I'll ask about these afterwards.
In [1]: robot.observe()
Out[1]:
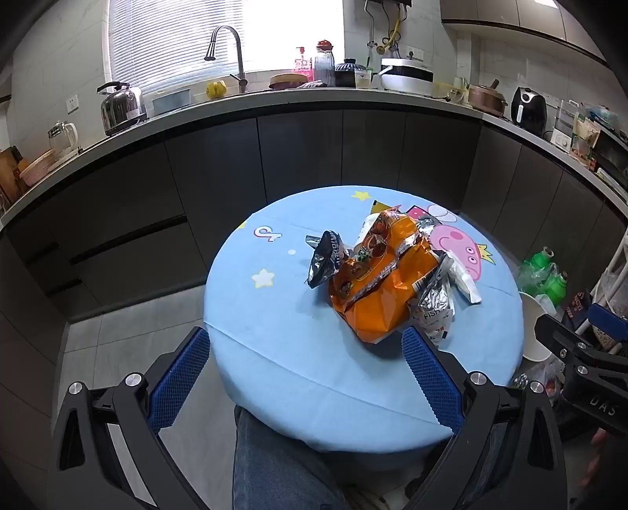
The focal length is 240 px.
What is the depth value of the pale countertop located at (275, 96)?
roughly 695 mm
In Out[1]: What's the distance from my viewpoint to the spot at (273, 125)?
roughly 771 mm
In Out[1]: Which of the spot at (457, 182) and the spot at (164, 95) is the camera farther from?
the spot at (457, 182)
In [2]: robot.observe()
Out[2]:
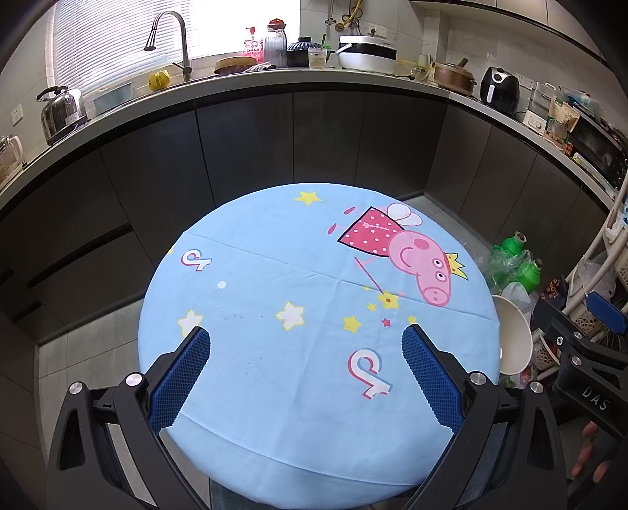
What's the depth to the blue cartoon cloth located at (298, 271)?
roughly 358 mm
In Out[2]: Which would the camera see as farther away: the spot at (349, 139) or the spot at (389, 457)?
the spot at (349, 139)
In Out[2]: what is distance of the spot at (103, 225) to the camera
roughly 633 mm
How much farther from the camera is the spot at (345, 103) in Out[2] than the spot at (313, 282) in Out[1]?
502 mm
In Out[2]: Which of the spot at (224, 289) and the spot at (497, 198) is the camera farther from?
the spot at (497, 198)
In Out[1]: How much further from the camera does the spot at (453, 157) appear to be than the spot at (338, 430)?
roughly 957 mm
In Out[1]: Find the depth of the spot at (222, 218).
roughly 940 mm
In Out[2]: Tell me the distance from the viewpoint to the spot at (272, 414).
roughly 222 mm
